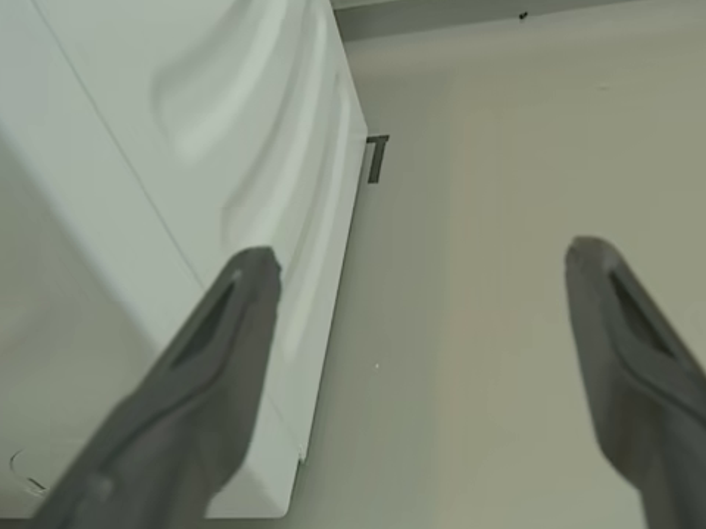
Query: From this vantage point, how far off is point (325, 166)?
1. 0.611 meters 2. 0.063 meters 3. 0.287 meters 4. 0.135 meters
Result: 1
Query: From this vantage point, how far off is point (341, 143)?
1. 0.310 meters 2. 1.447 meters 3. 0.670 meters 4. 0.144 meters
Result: 3
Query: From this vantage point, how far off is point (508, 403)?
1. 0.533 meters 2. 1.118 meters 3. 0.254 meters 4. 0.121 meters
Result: 1
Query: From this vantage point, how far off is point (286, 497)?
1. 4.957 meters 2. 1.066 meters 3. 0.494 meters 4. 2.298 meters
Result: 3
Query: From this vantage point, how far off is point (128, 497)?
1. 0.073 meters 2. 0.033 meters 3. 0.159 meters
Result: 1
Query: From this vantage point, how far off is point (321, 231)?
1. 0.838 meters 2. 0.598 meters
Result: 2
